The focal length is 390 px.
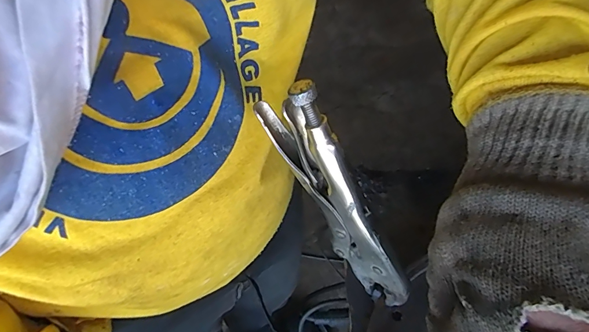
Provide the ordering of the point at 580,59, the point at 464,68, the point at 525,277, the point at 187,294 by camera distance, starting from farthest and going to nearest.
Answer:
the point at 187,294 → the point at 464,68 → the point at 580,59 → the point at 525,277

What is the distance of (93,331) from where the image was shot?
35.0cm

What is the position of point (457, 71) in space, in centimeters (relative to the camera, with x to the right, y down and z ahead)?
(9.2, -5.3, 21.7)

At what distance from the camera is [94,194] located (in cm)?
20.5

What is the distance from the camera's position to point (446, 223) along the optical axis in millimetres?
181

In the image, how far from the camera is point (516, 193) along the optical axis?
15.3 centimetres

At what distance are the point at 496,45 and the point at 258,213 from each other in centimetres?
18.2

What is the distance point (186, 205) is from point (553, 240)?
0.181 m

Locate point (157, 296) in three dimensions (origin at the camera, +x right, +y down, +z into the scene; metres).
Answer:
(-0.094, 0.089, 0.267)

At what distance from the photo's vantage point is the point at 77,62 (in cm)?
14.6

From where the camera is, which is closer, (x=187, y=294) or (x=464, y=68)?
(x=464, y=68)

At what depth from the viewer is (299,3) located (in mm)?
229

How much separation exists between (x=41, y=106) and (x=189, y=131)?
85 mm

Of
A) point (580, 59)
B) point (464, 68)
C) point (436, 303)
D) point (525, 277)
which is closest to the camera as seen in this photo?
point (525, 277)

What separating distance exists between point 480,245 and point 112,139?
180 millimetres

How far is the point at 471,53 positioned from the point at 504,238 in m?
0.104

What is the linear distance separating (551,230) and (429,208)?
198mm

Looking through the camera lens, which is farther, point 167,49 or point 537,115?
point 167,49

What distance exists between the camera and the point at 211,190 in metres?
0.234

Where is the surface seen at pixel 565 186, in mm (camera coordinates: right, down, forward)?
(107, 8, 152)

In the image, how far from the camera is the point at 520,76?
0.572 feet

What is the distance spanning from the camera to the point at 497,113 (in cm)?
17.9
